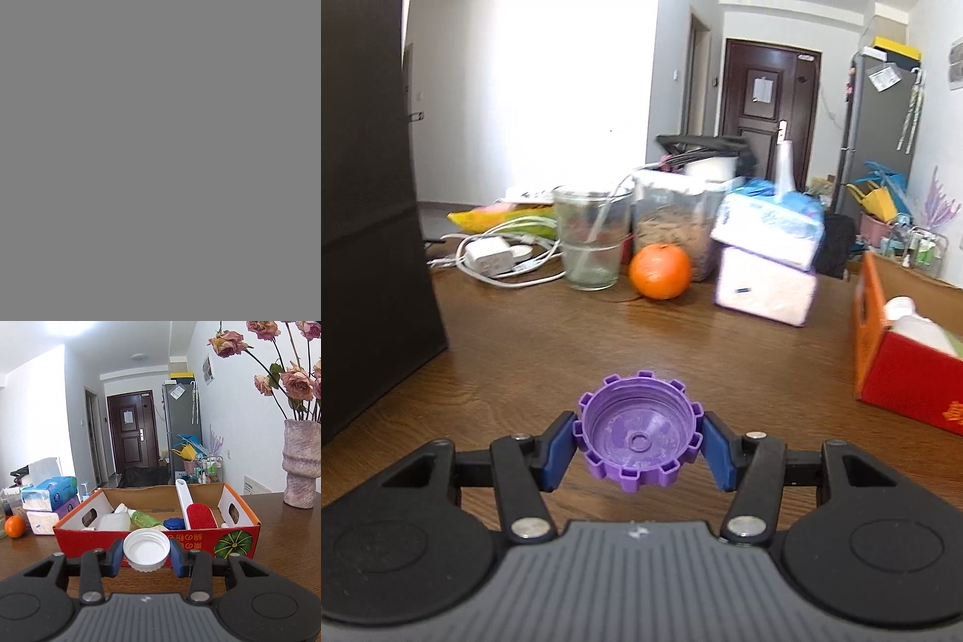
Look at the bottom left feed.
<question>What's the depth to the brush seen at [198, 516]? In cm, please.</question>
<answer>32.2 cm</answer>
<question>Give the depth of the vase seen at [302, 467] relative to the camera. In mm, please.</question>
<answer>375 mm</answer>
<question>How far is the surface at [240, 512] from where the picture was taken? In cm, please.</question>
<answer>30.9 cm</answer>
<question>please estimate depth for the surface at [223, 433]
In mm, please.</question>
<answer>1832 mm</answer>
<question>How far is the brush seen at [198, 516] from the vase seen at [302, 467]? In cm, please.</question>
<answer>32.6 cm</answer>
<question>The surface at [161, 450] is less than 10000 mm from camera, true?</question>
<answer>yep</answer>
